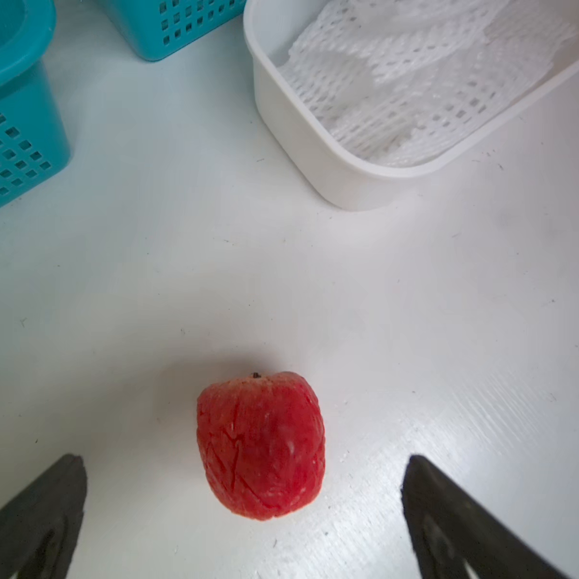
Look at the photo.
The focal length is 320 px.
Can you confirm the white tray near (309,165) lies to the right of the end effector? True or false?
True.
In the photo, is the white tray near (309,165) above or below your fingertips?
The white tray near (309,165) appears above the fingertips in the photo.
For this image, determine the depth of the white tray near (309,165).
About 21.9 centimetres.
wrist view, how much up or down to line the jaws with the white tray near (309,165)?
Around 5.8 centimetres up, I think.
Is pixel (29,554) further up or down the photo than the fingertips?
In the photo, pixel (29,554) appears further down.
